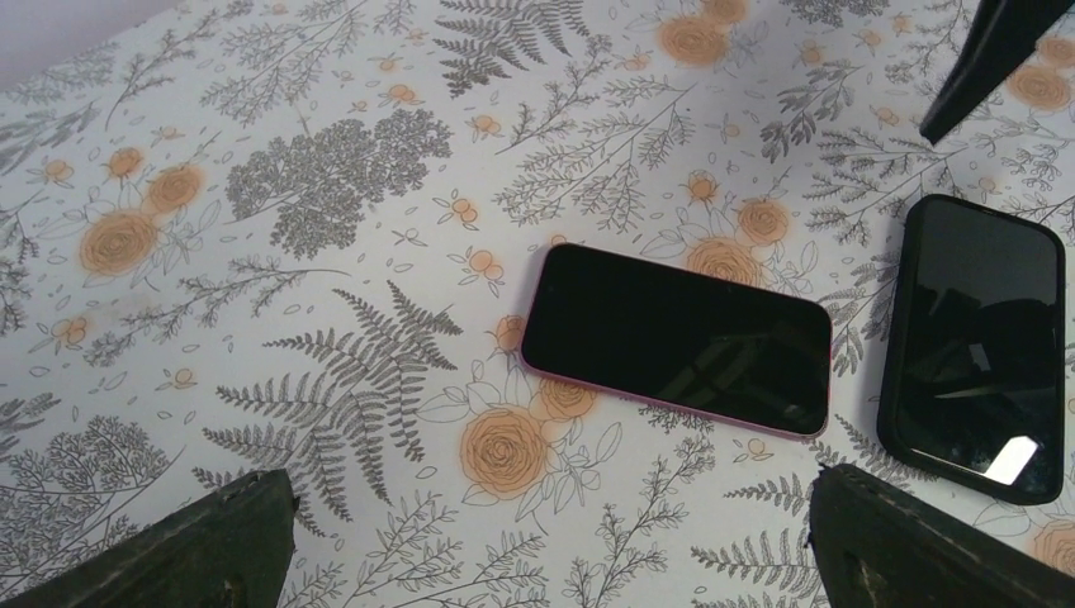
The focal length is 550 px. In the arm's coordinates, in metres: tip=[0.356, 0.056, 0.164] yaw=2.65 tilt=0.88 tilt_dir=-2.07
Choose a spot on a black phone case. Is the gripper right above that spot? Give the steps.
Black phone case: at (905, 455)
Where the gripper would land: (548, 538)
Error right in the image ≈ 0.161 m
Error up in the image ≈ 0.033 m
Image right, in the arm's axes = (cos(yaw), sin(yaw)) = (cos(2.65), sin(2.65)) = (-0.882, 0.472)
Image up, in the arm's axes = (-sin(yaw), cos(yaw)) = (-0.472, -0.882)
Move = error right × image right + error up × image up = 0.161 × (-0.882, 0.472) + 0.033 × (-0.472, -0.882) = (-0.158, 0.047) m
Goal = tip + move = (0.356, 0.056) + (-0.158, 0.047) = (0.198, 0.103) m
Length of the move = √((-0.158)² + 0.047²) = 0.165 m
Lined up (within 0.02 m)? 0.165 ≥ 0.02, so no
